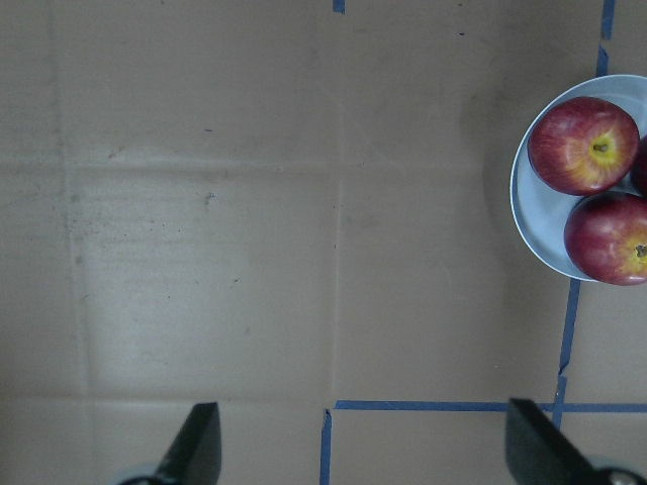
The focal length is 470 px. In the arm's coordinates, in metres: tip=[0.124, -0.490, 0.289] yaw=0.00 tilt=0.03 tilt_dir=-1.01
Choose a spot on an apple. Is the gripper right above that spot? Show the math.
Apple: at (582, 143)
Where the gripper would land: (335, 266)
Error right in the image ~ 0.189 m
Error up in the image ~ 0.103 m
Image right, in the arm's axes = (cos(yaw), sin(yaw)) = (cos(0.00), sin(0.00)) = (1.000, 0.000)
Image up, in the arm's axes = (-sin(yaw), cos(yaw)) = (0.000, 1.000)
Move = error right * image right + error up * image up = 0.189 * (1.000, 0.000) + 0.103 * (0.000, 1.000) = (0.189, 0.103) m
Goal = tip + move = (0.124, -0.490) + (0.189, 0.103) = (0.313, -0.387) m
Length of the move = sqrt(0.189**2 + 0.103**2) = 0.215 m
Lined up (within 0.02 m)? 0.215 >= 0.02, so no
